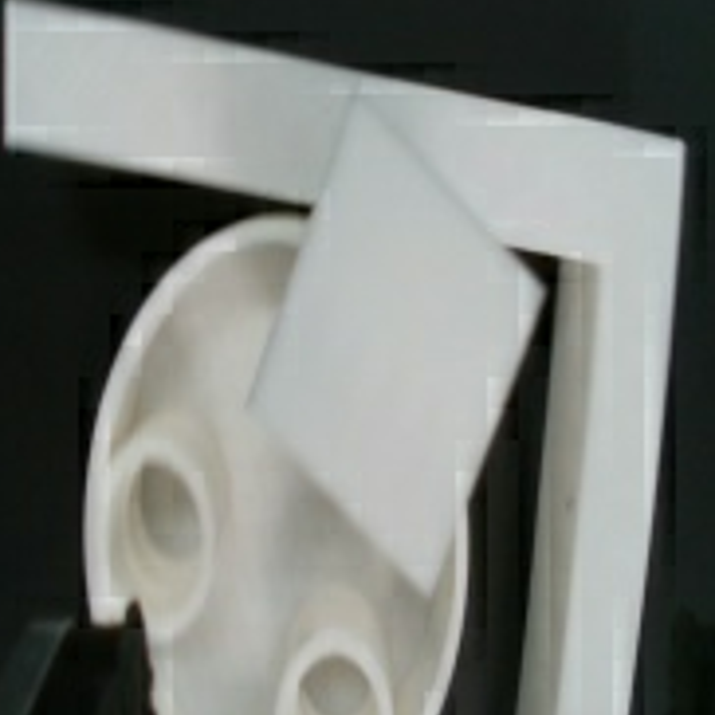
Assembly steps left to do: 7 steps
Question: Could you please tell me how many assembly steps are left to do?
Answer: There are 7 steps left to do.

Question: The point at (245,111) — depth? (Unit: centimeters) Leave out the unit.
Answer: 15.5

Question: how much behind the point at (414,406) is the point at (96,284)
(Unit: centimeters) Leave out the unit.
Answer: 8.8

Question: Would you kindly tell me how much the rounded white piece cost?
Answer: Sorry, the photo can't tell me that.

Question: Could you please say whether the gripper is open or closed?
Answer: Sorry, I can't tell from this view.

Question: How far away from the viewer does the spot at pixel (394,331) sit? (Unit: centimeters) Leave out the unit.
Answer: 10.0

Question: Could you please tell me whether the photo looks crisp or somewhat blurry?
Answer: The photo looks somewhat blurry, with soft detail.

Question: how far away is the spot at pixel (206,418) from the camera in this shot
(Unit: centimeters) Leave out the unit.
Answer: 18.2

